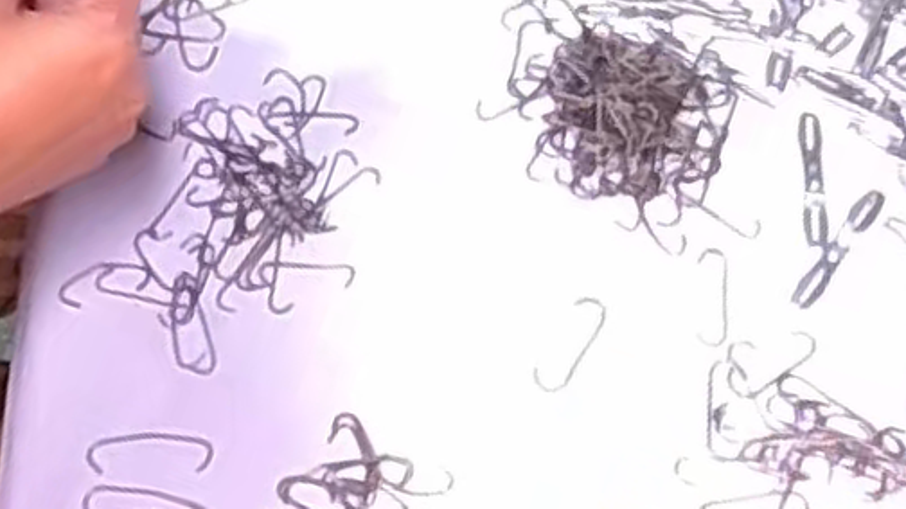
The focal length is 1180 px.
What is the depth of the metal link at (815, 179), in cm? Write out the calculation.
Endpoints: (808, 112), (818, 246)
True size ≈ 6.0 cm
Size in the image = sqrt((818 - 808)^2 + (246 - 112)^2) = 134 px
Distance from the camera = focal length * true size / size in the image = 1180 * 6.0 / 134 = 52.8 cm
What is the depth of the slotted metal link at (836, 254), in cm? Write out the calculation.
Endpoints: (875, 190), (794, 303)
True size ≈ 6.1 cm
Size in the image = sqrt((875 - 794)^2 + (303 - 190)^2) = 139 px
Distance from the camera = focal length * true size / size in the image = 1180 * 6.1 / 139 = 51.8 cm
